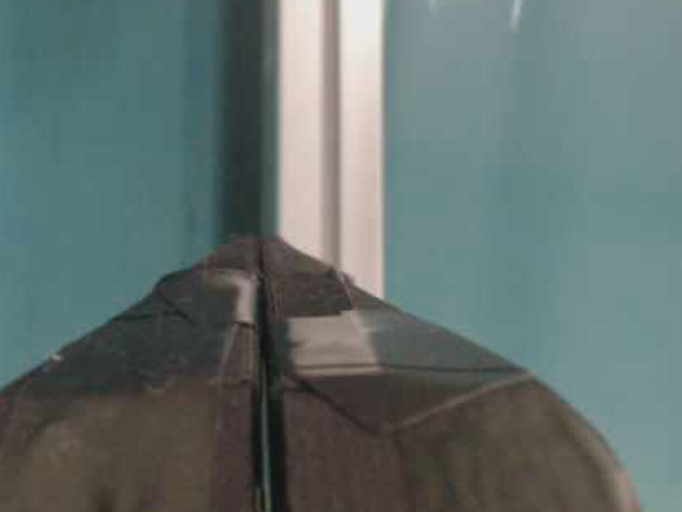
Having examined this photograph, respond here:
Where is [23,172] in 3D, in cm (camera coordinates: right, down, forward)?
(-9.9, -2.6, 32.4)

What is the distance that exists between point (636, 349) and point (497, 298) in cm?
4.8

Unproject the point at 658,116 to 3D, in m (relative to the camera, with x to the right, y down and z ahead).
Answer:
(0.106, -0.047, 0.356)

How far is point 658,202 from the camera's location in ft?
1.158

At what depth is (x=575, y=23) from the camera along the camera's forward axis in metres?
0.355

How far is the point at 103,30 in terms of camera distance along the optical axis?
1.087ft

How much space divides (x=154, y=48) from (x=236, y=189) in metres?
0.053

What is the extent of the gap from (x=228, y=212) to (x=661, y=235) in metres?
0.142

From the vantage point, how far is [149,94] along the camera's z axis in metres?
0.333

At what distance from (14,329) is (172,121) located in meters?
0.082

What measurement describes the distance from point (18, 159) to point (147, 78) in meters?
0.048

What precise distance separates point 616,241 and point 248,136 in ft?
0.411

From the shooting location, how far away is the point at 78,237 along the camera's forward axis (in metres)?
0.325

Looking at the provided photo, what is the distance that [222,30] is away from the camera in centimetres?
33.9

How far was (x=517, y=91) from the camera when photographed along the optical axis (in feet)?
1.147

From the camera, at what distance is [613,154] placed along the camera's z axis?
0.352m

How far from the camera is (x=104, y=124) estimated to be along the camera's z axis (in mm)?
330

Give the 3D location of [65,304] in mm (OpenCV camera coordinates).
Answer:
(-86, 15, 323)
